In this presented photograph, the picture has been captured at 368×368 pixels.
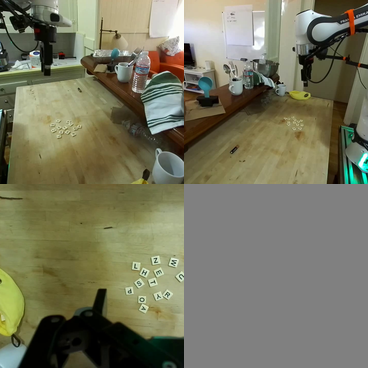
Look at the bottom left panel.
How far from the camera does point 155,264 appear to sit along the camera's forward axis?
418 mm

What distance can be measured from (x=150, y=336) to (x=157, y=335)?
0.02m

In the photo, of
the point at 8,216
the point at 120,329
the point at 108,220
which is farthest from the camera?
the point at 8,216

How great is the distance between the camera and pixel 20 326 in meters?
0.58

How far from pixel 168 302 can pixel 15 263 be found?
0.41 m

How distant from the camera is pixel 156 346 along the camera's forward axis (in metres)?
0.08

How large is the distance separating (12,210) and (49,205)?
0.337 ft

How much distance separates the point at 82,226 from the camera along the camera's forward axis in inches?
18.08

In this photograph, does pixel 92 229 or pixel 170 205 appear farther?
pixel 92 229

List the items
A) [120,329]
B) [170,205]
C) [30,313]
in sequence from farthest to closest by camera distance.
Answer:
[30,313] → [170,205] → [120,329]

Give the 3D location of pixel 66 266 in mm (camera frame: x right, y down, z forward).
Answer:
(-63, -24, 495)

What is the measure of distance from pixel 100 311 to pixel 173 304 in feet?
1.17

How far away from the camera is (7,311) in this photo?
0.52 m

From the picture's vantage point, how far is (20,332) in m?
0.59

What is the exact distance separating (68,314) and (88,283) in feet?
0.35

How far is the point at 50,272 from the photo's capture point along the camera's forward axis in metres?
0.51

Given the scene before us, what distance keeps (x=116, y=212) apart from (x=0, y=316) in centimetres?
41.5

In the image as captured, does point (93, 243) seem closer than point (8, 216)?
Yes

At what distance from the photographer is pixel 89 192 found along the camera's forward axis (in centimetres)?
43.7

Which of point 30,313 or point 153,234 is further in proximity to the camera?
point 30,313

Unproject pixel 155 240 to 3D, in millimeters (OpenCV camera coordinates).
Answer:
(143, -81, 409)

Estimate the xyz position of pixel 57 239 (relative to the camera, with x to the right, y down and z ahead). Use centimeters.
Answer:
(-8.4, -9.2, 48.8)

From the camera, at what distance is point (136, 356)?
2.85 inches
